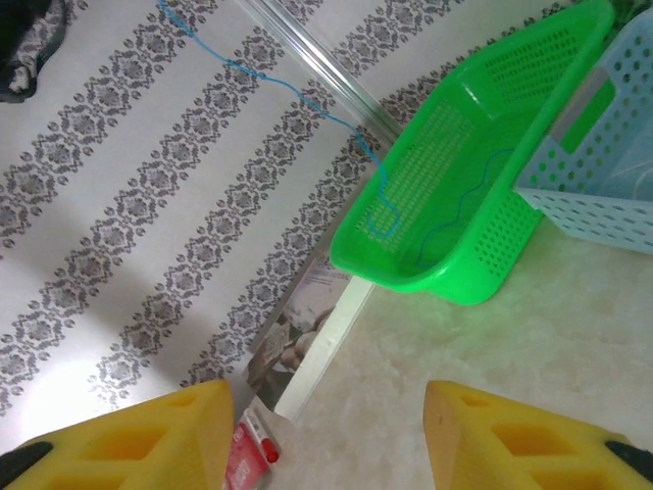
> Give me the depth of pixel column 480, row 431.
about 67 mm
> Do you think the green perforated plastic basket at column 459, row 281 or pixel column 260, row 444 is closer to the camera?
the green perforated plastic basket at column 459, row 281
> Does pixel column 306, row 245 lie beyond 2000 mm of the camera? Return a boolean.
false
